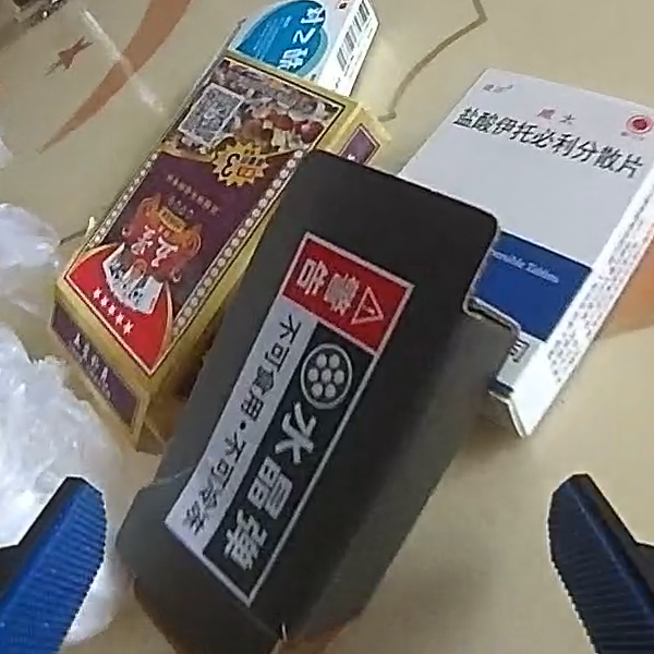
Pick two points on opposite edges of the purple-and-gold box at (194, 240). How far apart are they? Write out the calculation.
Physical size ≈ 10.1 cm
Edges: (90, 383), (311, 81)
Size in pixels = √((311 − 90)² + (383 − 81)²) = 374 px
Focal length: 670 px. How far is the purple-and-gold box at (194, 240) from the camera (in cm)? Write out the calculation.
Depth = focal length × physical size ÷ size in pixels = 670 × 10.1 ÷ 374 = 18.1 cm
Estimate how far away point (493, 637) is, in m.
0.121
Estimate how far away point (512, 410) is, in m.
0.130
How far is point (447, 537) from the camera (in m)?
0.137
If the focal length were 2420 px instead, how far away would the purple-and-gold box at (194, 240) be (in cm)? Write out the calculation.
Depth = focal length × physical size ÷ size in pixels = 2420 × 10.1 ÷ 374 = 65.4 cm
